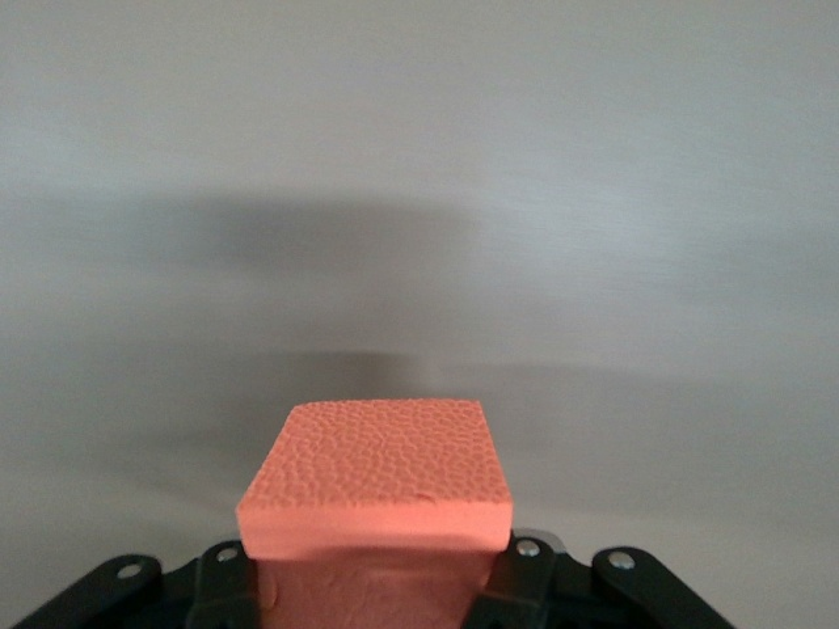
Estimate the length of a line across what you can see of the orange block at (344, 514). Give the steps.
Physical size: about 5.9 cm
Opposite edges: (237, 514), (511, 514)
Apparent size = 511 - 237 = 274 px
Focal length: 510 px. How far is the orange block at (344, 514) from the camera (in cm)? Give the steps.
Distance = focal length * physical size / apparent size = 510 * 5.9 / 274 = 11.0 cm
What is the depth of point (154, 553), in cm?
25.2
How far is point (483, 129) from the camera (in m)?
0.21
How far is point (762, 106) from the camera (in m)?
0.21
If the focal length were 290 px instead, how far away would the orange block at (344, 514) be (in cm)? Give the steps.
Distance = focal length * physical size / apparent size = 290 * 5.9 / 274 = 6.2 cm
